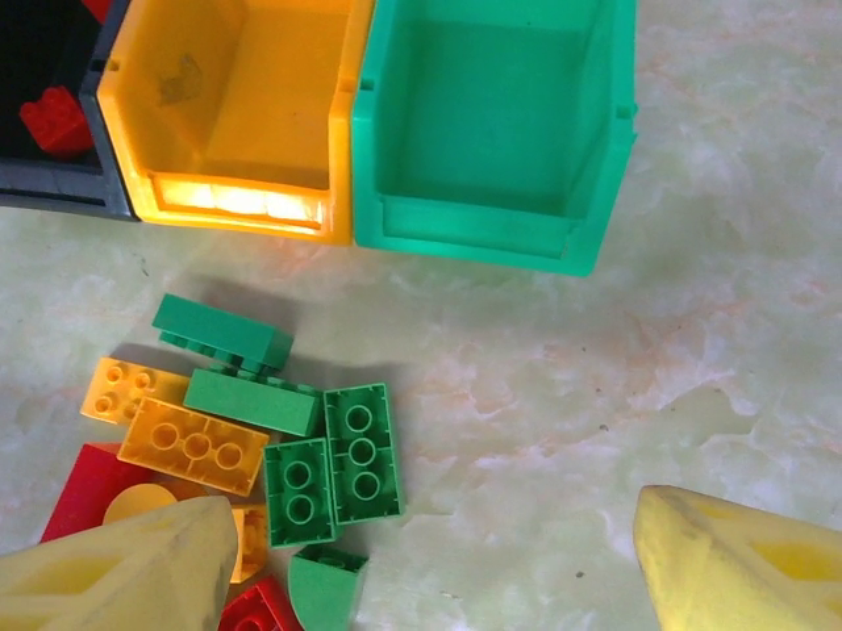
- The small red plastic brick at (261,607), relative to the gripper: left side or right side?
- Easy: left.
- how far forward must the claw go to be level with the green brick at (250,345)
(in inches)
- Around 6.1 inches to go.
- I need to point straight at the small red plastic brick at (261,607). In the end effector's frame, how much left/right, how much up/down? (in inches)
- The sideways and vertical offset from the gripper's axis to the small red plastic brick at (261,607) is 3.0 inches to the left and 5.8 inches down.
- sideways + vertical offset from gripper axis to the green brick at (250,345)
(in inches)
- The in-plane displacement from the gripper axis to the green brick at (250,345) amounts to 3.5 inches to the left and 1.9 inches down.
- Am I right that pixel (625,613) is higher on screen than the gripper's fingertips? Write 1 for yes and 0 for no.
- 0.
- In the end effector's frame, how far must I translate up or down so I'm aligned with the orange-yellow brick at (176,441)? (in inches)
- In the end effector's frame, the vertical correction needed to align with the orange-yellow brick at (176,441) is 3.4 inches down.
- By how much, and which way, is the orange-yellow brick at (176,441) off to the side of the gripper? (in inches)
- Something like 4.8 inches to the left.
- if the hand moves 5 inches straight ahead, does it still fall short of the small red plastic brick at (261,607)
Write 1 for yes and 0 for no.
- 0
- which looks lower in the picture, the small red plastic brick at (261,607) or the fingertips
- In the picture, the small red plastic brick at (261,607) appears lower than the fingertips.
